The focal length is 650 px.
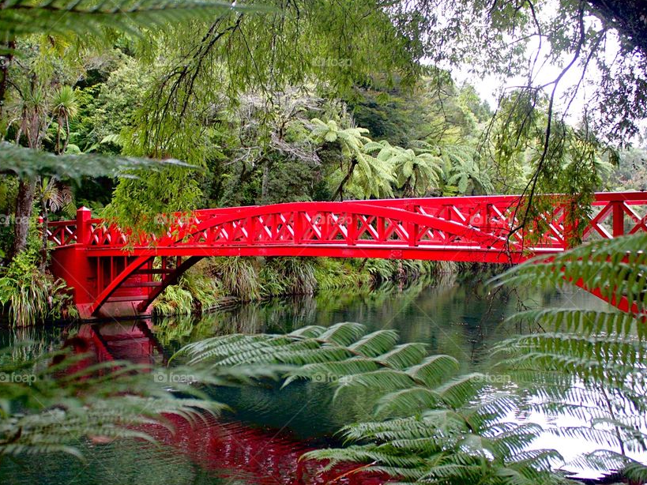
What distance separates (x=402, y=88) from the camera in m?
6.02

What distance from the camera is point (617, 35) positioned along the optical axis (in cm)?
491

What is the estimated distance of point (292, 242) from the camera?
10.9 m

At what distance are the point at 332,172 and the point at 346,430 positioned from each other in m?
13.0

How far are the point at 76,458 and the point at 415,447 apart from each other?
4.76 m

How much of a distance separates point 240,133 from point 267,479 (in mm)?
12600

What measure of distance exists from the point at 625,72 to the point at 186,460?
511 cm

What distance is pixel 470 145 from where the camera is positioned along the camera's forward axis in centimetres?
2177

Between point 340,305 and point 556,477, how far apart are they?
14.7 m

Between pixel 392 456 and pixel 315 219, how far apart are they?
8.40m

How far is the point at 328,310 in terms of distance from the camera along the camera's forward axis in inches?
619

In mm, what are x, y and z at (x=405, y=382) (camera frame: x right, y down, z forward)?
(275, 469, 2183)

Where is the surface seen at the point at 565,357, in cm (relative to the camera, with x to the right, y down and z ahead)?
(71, 34, 192)

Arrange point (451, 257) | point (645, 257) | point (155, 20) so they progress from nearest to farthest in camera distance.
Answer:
1. point (155, 20)
2. point (645, 257)
3. point (451, 257)

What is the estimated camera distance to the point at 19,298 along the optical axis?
12732mm

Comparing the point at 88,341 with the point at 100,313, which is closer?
the point at 88,341

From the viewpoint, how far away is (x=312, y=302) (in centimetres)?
1761

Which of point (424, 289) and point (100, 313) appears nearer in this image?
point (100, 313)

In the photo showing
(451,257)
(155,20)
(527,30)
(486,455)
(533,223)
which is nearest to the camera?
(155,20)

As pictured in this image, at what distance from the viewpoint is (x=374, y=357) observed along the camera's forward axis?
2.16m

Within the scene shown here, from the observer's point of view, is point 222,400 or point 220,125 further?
point 220,125

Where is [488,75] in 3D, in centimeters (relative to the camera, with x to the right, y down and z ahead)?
(151, -153, 597)

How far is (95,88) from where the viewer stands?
18368 millimetres
